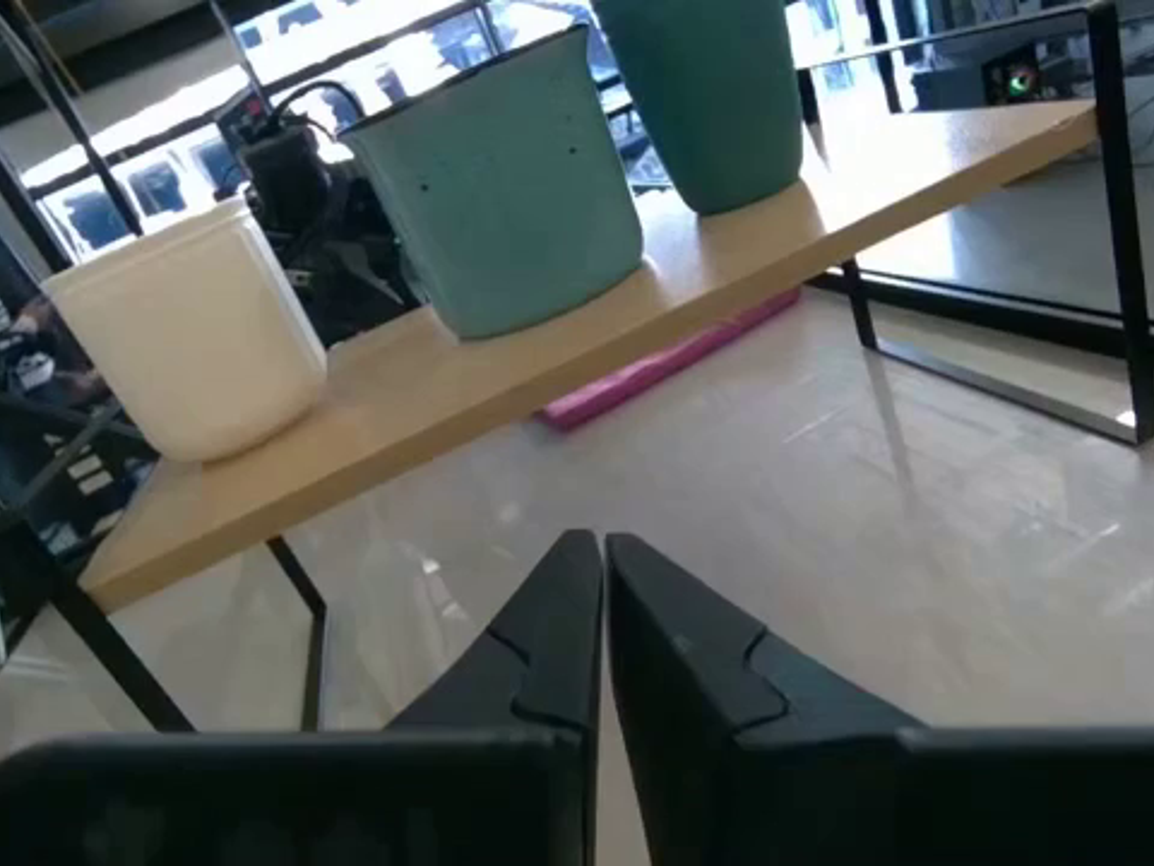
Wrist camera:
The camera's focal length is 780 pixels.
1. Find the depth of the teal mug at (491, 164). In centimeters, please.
28.6 cm
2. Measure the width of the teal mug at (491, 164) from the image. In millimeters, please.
93 mm
